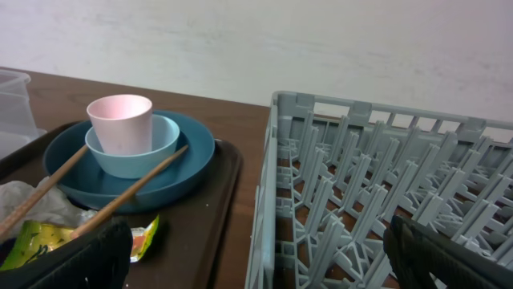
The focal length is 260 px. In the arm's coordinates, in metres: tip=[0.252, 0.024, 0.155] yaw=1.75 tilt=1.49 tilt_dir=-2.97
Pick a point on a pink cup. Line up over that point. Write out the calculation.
Pink cup: at (122, 121)
Spot straight below the gripper: below the picture
Gap right in the picture ≈ -0.150 m
Gap up in the picture ≈ 0.206 m
Picture right, in the arm's axes = (cos(yaw), sin(yaw)) = (cos(1.75), sin(1.75)) = (-0.178, 0.984)
Picture up, in the arm's axes = (-sin(yaw), cos(yaw)) = (-0.984, -0.178)
Move = gap right * picture right + gap up * picture up = -0.150 * (-0.178, 0.984) + 0.206 * (-0.984, -0.178) = (-0.176, -0.184) m
New position = tip + move = (0.252, 0.024) + (-0.176, -0.184) = (0.076, -0.160) m
Distance to move = sqrt((-0.176)^2 + (-0.184)^2) = 0.255 m
Lined up before the move (within 0.02 m)? 0.255 >= 0.02, so no
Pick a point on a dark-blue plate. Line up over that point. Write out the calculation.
Dark-blue plate: at (90, 185)
Spot straight below the gripper: below the picture
Gap right in the picture ≈ -0.196 m
Gap up in the picture ≈ 0.188 m
Picture right, in the arm's axes = (cos(yaw), sin(yaw)) = (cos(1.75), sin(1.75)) = (-0.178, 0.984)
Picture up, in the arm's axes = (-sin(yaw), cos(yaw)) = (-0.984, -0.178)
Move = gap right * picture right + gap up * picture up = -0.196 * (-0.178, 0.984) + 0.188 * (-0.984, -0.178) = (-0.150, -0.226) m
New position = tip + move = (0.252, 0.024) + (-0.150, -0.226) = (0.102, -0.202) m
Distance to move = sqrt((-0.150)^2 + (-0.226)^2) = 0.271 m
Lined up before the move (within 0.02 m)? 0.271 >= 0.02, so no
